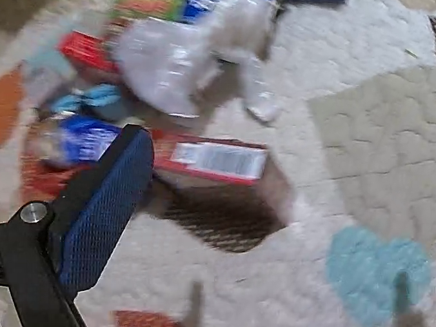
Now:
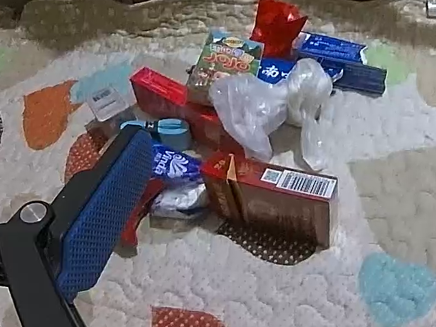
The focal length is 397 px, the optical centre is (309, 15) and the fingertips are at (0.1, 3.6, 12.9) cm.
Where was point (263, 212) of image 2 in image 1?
[201, 193]
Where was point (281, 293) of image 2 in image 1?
[238, 287]
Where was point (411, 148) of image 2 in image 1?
[387, 70]
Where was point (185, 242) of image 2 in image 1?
[131, 232]
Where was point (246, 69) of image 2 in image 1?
[165, 9]
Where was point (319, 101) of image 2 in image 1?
[258, 30]
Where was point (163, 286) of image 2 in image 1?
[120, 286]
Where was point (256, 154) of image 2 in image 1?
[176, 118]
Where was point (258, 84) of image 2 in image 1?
[169, 29]
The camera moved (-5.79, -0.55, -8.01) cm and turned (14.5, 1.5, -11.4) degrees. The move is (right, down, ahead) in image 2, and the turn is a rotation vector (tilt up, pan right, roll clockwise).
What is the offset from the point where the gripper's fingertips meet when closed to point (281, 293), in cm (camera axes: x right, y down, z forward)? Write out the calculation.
Match in image 1: (238, 287)
Lens distortion: noticeable, but triangulation still works here
Corrected for the turn = (238, 287) rotated by (-14.5, -1.5, 11.4) degrees = (131, 444)
Disparity in y = 444 − 293 = 151 px
Pixels from centre = 444 − 15 = 429 px
Depth = (focal length × move down − pixels from centre × move ahead) / disparity = (397 × (-0.55) − 429 × (-8.01)) / 151 = (-218.35 − (-3436.29)) / 151 = 3217.94 / 151 = 21.3 cm
Right of the camera ≈ -1.8 cm
Down from the camera ≈ 18.1 cm
Offset = (right, down, depth) − fingertips = (-1.8, 18.1, 21.3) − (0.1, 3.6, 12.9) = (-1.9, 14.5, 8.4) cm
Between the fingers? no
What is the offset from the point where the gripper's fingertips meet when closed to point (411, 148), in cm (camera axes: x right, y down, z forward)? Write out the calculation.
Match in image 1: (387, 70)
Lens distortion: too large to triangulate
Depth ≈ 32.5 cm
Right of the camera ≈ 8.9 cm
Down from the camera ≈ 11.5 cm
Offset = (right, down, depth) − fingertips = (8.9, 11.5, 32.5) − (0.1, 3.6, 12.9) = (8.8, 7.9, 19.6) cm
Between the fingers? no
